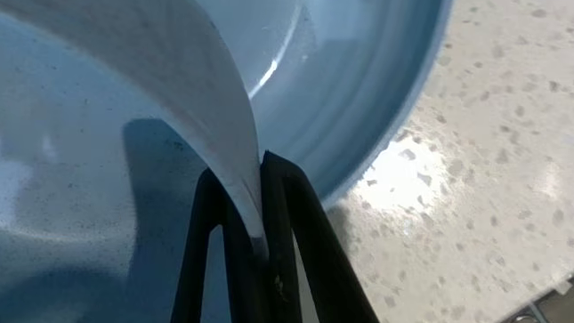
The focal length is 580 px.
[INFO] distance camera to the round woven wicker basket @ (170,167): Not in the image.
[INFO] the plate @ (374,30) camera range: 20 cm.
